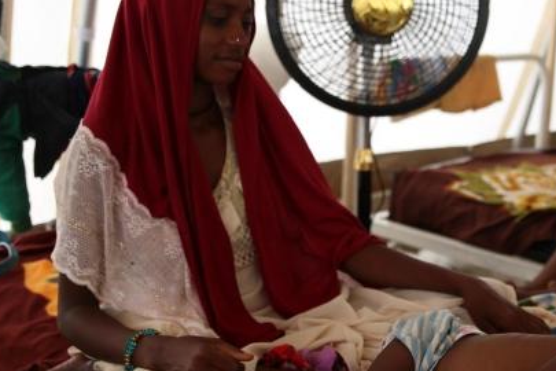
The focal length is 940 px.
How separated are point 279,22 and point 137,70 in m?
0.86

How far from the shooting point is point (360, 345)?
1958mm

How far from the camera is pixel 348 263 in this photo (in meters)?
2.19

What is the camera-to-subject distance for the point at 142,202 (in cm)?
189

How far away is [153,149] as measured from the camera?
1.90m

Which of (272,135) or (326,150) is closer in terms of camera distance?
(272,135)

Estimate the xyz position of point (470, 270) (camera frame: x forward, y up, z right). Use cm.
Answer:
(432, -39, 89)

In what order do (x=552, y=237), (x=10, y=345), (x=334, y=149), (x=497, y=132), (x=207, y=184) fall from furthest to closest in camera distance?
1. (x=497, y=132)
2. (x=334, y=149)
3. (x=552, y=237)
4. (x=10, y=345)
5. (x=207, y=184)

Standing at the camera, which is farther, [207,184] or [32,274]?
[32,274]

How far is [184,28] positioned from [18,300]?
1.08 m

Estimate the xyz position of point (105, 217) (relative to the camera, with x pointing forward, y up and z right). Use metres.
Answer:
(1.88, -0.06, -0.34)

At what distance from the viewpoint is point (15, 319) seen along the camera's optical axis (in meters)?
2.52

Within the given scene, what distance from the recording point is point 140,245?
6.26 ft

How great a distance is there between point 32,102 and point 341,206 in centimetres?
112

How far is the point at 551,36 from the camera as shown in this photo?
16.5 ft

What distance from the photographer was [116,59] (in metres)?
1.91

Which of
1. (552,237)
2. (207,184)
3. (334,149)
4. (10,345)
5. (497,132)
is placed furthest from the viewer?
(497,132)

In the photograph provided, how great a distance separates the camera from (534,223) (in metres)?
3.51

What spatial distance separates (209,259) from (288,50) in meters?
0.94

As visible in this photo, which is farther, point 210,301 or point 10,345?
point 10,345

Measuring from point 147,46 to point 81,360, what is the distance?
68 cm

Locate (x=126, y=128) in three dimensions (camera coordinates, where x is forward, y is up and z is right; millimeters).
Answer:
(1903, 113, -298)

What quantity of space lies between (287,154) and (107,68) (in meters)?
0.45
